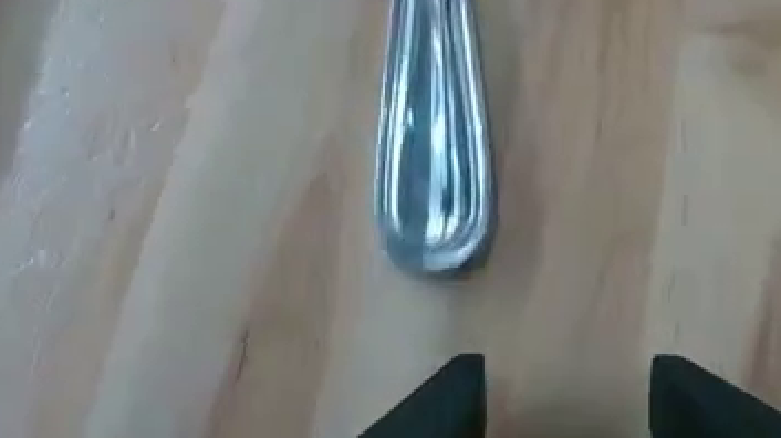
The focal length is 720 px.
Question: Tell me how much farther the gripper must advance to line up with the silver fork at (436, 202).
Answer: Around 2.6 centimetres

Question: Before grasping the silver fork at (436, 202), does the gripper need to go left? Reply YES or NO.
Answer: YES

